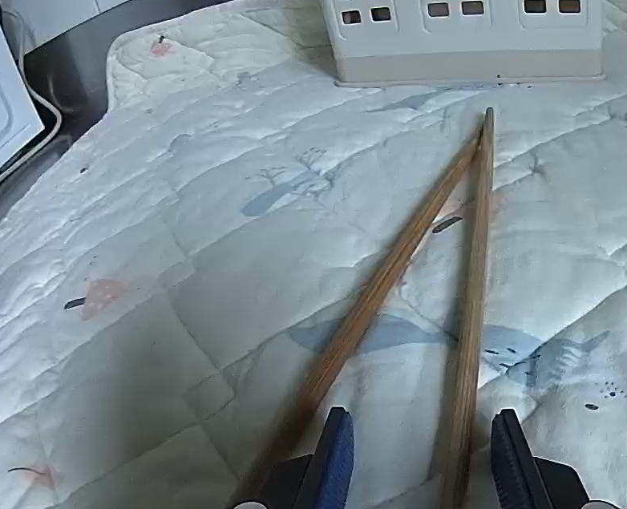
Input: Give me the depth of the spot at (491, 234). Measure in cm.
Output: Approximately 17.9 cm.
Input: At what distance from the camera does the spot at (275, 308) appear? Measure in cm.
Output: Approximately 18.3 cm.
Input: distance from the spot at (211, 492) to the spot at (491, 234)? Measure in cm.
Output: Approximately 13.5 cm.
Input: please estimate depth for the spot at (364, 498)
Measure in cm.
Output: Approximately 11.6 cm.
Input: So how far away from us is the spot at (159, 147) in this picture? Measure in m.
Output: Approximately 0.363 m.
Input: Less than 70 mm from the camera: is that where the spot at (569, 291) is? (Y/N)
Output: N.
